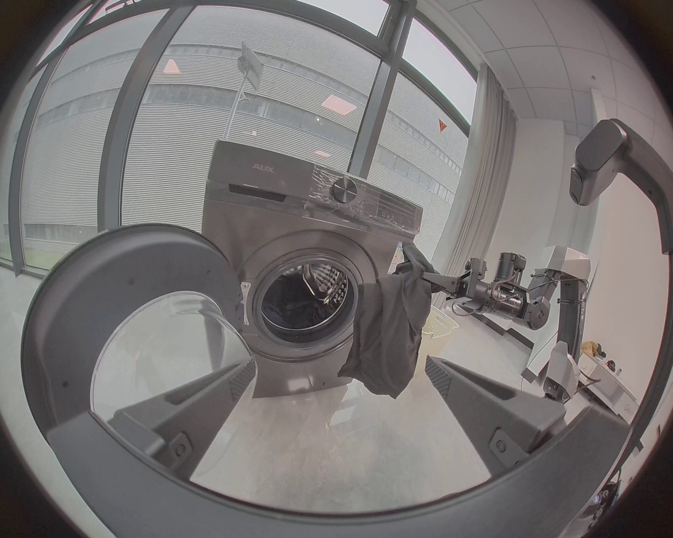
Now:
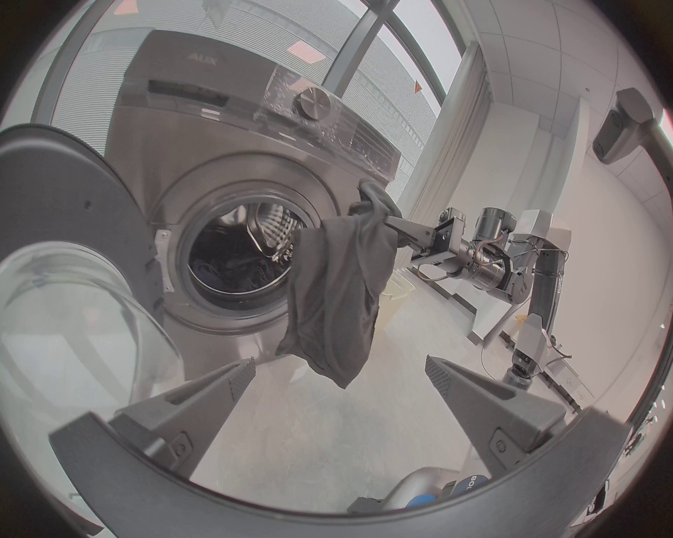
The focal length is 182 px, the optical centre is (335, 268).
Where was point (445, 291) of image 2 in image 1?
[499, 327]
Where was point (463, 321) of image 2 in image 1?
[518, 358]
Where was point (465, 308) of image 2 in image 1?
[521, 343]
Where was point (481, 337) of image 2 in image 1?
[535, 374]
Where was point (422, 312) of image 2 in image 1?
[472, 350]
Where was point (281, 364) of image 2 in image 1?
[327, 394]
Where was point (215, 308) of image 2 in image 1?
[277, 340]
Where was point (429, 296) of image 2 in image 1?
[482, 333]
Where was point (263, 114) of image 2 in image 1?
[309, 204]
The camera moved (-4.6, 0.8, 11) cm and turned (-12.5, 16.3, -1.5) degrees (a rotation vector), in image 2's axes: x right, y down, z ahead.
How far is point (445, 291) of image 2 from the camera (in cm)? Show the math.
In image 1: (499, 327)
Lens distortion: too large to triangulate
Estimated depth ≈ 229.0 cm
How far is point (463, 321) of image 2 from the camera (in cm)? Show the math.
In image 1: (518, 358)
Lens distortion: too large to triangulate
Estimated depth ≈ 183.7 cm
